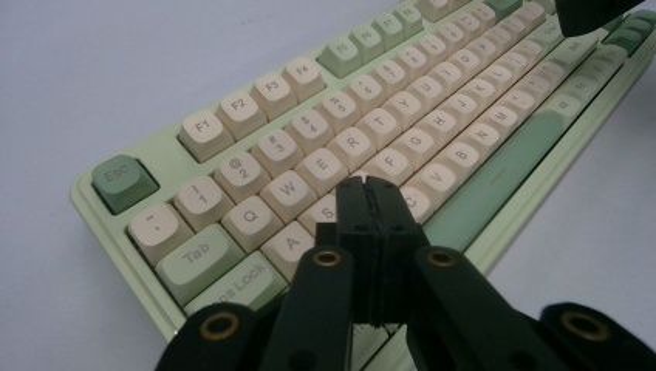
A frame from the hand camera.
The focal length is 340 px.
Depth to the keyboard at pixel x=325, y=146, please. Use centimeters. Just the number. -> 15.6
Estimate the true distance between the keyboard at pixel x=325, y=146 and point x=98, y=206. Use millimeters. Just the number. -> 96
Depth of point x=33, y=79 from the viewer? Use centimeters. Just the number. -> 20.8
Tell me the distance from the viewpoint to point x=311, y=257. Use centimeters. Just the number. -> 6.9
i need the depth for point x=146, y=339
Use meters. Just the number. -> 0.132
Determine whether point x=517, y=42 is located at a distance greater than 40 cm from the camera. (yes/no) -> no
